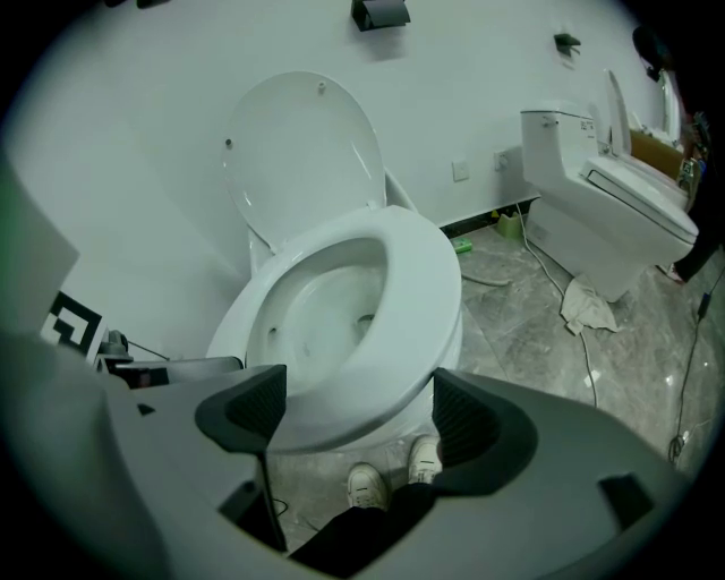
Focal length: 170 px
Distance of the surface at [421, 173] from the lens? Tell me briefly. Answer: Roughly 63.3 cm from the viewpoint.
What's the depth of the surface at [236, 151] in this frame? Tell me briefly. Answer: Depth: 28.2 cm.
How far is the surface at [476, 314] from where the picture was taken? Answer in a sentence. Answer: I'd say 55.5 cm.
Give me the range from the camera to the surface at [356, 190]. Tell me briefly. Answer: Maybe 36.1 cm.
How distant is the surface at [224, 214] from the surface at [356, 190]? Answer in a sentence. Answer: That's roughly 68.2 cm.
